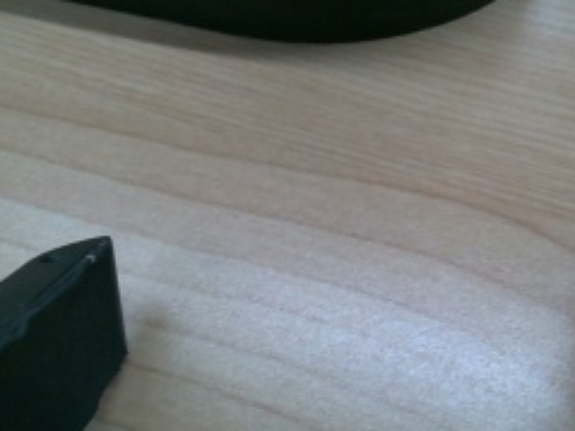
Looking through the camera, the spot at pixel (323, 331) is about 0.098 m away.
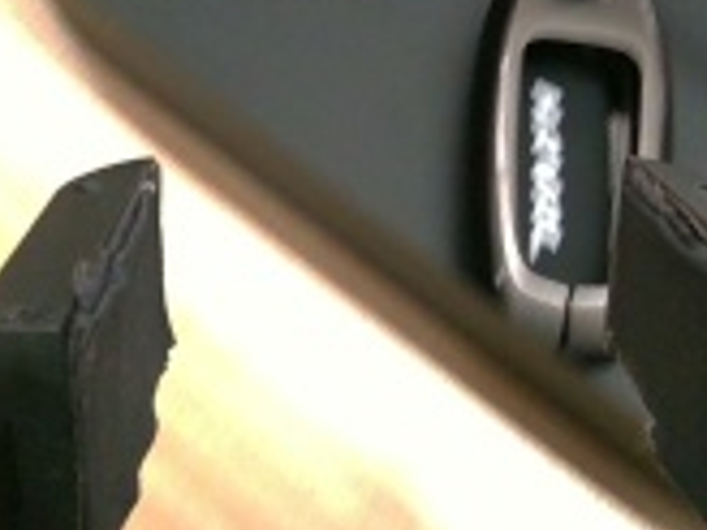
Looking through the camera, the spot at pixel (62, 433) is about 0.068 m away.
